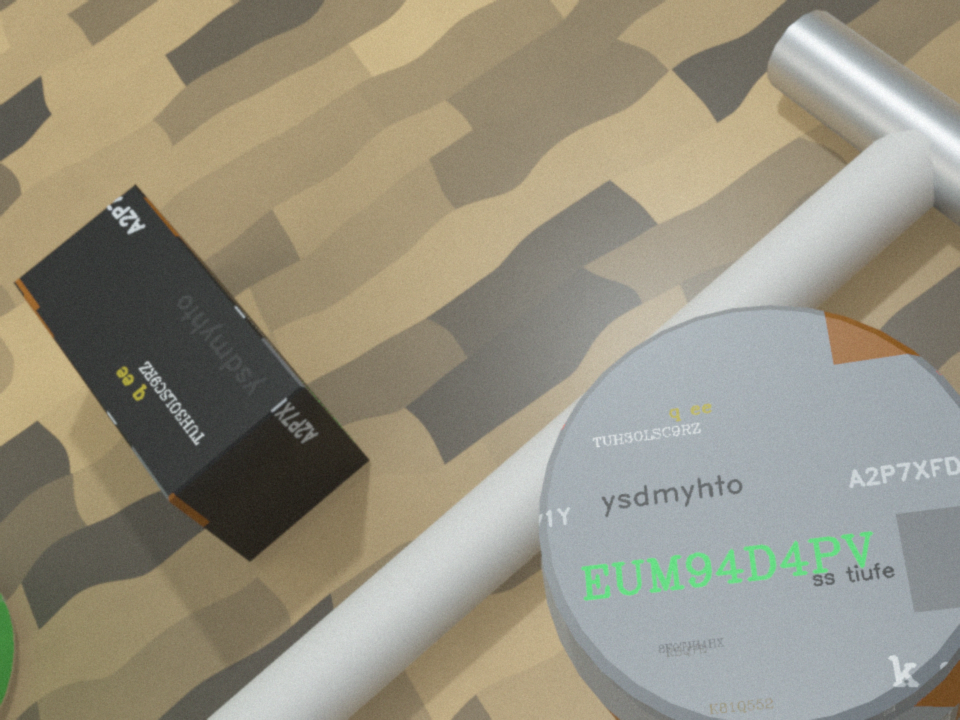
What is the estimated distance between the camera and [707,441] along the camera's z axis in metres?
0.249

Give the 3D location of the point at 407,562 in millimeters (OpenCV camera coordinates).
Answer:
(-20, 55, 371)

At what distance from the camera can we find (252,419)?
36.7cm

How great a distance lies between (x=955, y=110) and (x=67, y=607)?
0.989 feet

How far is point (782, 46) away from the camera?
1.354 ft

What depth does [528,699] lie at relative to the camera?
1.216 ft

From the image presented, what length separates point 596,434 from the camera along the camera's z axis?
25.5 cm

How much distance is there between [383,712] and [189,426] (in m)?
0.096

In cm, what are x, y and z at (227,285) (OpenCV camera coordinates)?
(-8.5, -2.5, 45.8)

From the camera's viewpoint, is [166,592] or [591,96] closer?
[166,592]

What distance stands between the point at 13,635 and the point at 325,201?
0.559ft

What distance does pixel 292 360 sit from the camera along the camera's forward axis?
438 millimetres

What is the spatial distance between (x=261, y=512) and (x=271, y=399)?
44mm

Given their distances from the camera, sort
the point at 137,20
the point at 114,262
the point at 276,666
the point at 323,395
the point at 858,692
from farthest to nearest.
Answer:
the point at 137,20, the point at 323,395, the point at 114,262, the point at 276,666, the point at 858,692

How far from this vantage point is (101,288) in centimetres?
40.0

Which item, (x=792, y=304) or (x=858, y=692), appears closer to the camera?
(x=858, y=692)

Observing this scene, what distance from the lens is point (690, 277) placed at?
41.4 cm
